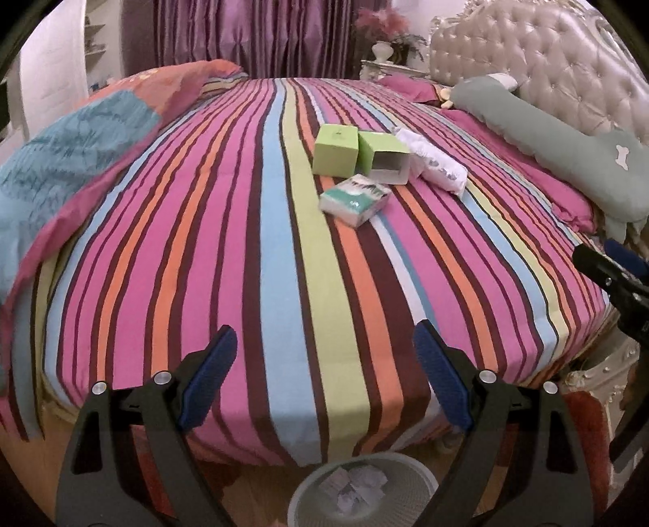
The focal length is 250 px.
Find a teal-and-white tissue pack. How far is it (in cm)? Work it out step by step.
Position in the image: (356, 200)
Edges: (333, 186), (377, 212)
Size in the image = √((377 − 333)² + (212 − 186)²) = 51 px
True size ≈ 5.5 cm
Depth = focal length × true size ÷ size in the image = 250 × 5.5 ÷ 51 = 27.0 cm
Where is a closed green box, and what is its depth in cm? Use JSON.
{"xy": [335, 151], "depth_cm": 29.5}
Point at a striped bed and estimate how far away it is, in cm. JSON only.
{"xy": [252, 243], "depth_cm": 23.0}
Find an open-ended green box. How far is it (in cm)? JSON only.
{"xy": [385, 158], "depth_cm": 29.9}
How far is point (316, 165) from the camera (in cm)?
31.3
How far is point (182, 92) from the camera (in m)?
0.519
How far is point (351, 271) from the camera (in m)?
0.216
